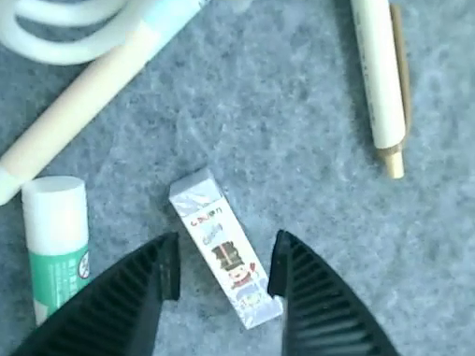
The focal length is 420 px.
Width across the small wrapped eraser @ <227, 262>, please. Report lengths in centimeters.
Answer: The span of the small wrapped eraser @ <227, 262> from edge to edge is 1.6 cm.
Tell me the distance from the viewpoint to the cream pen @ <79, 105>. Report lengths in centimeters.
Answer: Seen from the camera, the cream pen @ <79, 105> lies at a depth of 13.3 cm.
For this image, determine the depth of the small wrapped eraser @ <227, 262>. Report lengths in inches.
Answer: The camera is separated from the small wrapped eraser @ <227, 262> by 5.8 in.
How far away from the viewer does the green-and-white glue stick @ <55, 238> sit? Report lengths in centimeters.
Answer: The green-and-white glue stick @ <55, 238> has a depth from the camera of 13.6 cm.
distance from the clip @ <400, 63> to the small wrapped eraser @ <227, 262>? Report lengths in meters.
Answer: The direct distance between the clip @ <400, 63> and the small wrapped eraser @ <227, 262> works out to 0.089 m.
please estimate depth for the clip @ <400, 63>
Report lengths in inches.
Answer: The range from the camera to the clip @ <400, 63> is 5.6 in.
